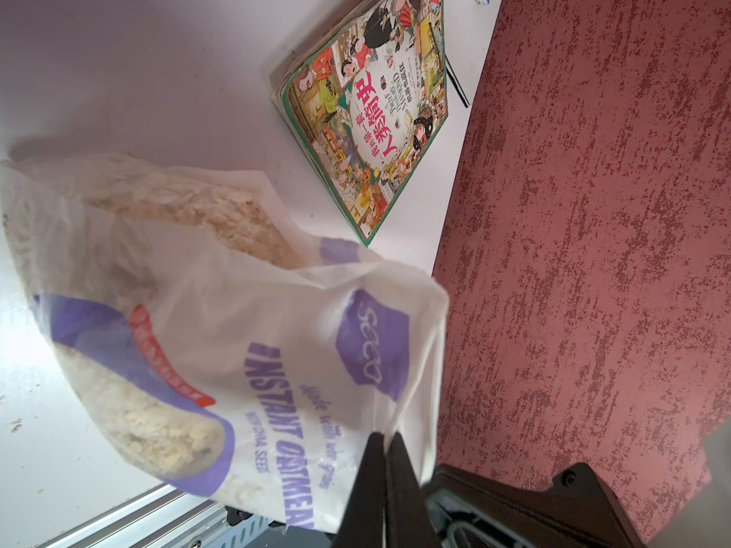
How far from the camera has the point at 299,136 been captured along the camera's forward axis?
0.25 m

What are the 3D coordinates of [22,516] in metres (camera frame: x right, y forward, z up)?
(-0.200, 0.194, -0.133)

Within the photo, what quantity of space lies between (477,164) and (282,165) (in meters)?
0.42

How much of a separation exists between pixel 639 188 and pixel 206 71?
1.766 ft

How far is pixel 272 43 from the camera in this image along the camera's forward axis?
0.23 meters

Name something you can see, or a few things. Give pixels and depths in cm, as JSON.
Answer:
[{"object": "glossy cartoon-covered book", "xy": [367, 108], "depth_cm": 30.4}]

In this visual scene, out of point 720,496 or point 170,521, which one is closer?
point 720,496

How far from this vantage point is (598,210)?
44.5 cm

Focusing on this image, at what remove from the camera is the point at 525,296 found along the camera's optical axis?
20.14 inches

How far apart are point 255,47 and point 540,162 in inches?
18.04

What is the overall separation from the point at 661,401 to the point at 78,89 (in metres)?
0.66

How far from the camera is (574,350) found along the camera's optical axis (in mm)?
470

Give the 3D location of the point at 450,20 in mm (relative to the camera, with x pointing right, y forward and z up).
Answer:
(105, 369, 290)

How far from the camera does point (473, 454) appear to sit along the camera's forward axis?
577mm

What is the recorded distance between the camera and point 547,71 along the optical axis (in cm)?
48.2

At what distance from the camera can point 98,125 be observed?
0.17 m

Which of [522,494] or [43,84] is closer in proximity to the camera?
[522,494]
